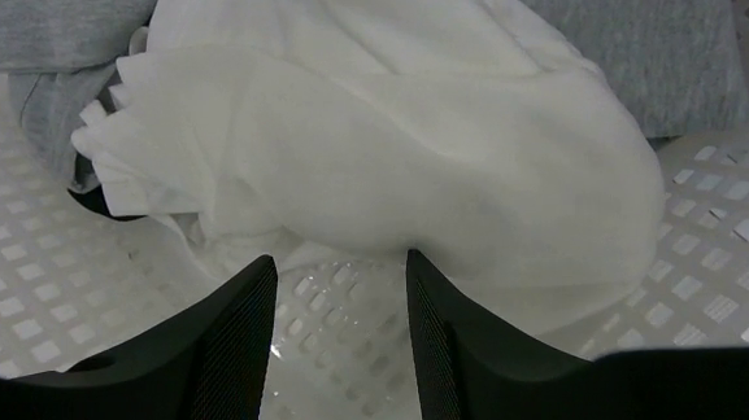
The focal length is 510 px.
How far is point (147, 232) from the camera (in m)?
0.233
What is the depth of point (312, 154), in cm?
14.5
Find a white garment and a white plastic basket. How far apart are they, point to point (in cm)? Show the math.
White garment: at (335, 90), depth ≈ 13.9 cm
White plastic basket: at (47, 284), depth ≈ 18.4 cm
Gap in the image plane ≈ 12.3 cm
Depth gap = 18.4 − 13.9 = 4.5 cm
Straight-line distance = √(gap in the image plane² + depth gap²) = √(12.3² + 4.5²) = 13.1 cm
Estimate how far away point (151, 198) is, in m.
0.187
